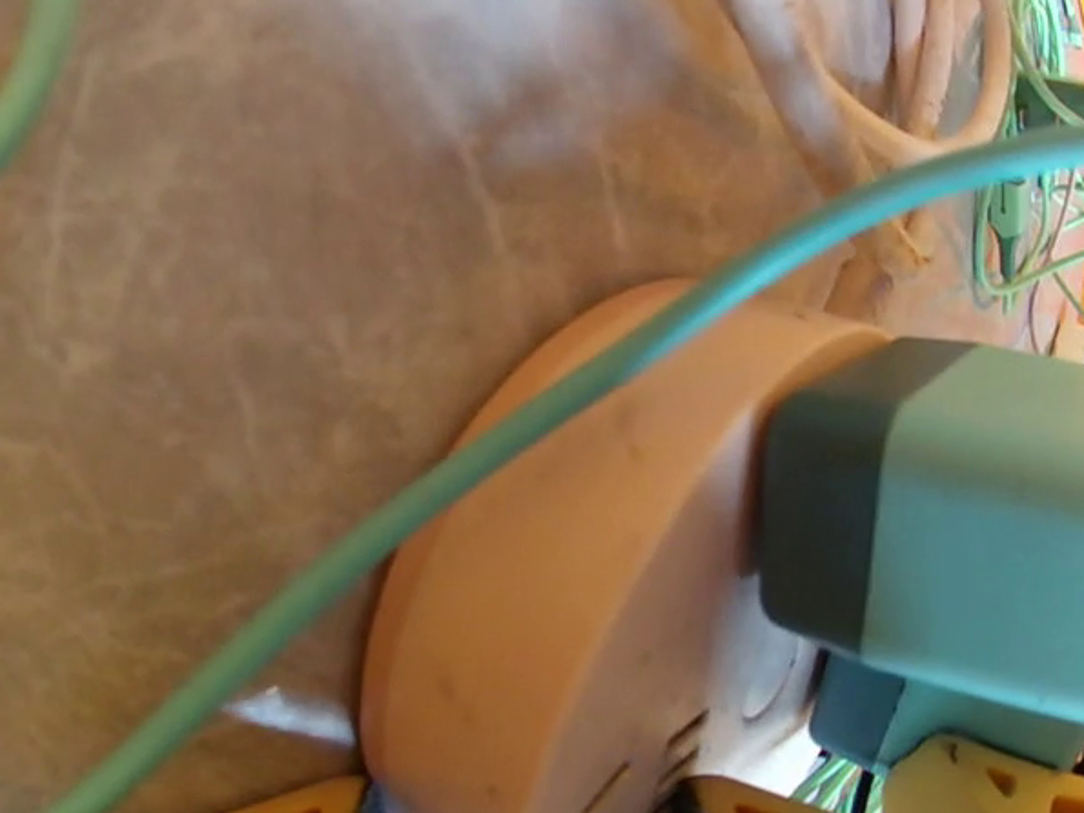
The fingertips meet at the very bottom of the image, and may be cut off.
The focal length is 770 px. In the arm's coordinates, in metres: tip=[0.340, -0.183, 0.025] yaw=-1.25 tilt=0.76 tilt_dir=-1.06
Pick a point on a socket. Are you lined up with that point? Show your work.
Socket: pixel (543, 635)
Spot straight below the gripper: (534, 792)
Error right in the picture: about -0.006 m
Error up in the picture: about 0.033 m
Picture right, in the arm's axes = (cos(yaw), sin(yaw)) = (cos(-1.25), sin(-1.25)) = (0.315, -0.949)
Picture up, in the arm's axes = (-sin(yaw), cos(yaw)) = (0.949, 0.315)
Move = error right * picture right + error up * picture up = -0.006 * (0.315, -0.949) + 0.033 * (0.949, 0.315) = (0.029, 0.016) m
New position = tip + move = (0.340, -0.183) + (0.029, 0.016) = (0.369, -0.167) m
Distance to move = sqrt(0.029^2 + 0.016^2) = 0.033 m
Lined up (within 0.02 m)? 0.033 >= 0.02, so no
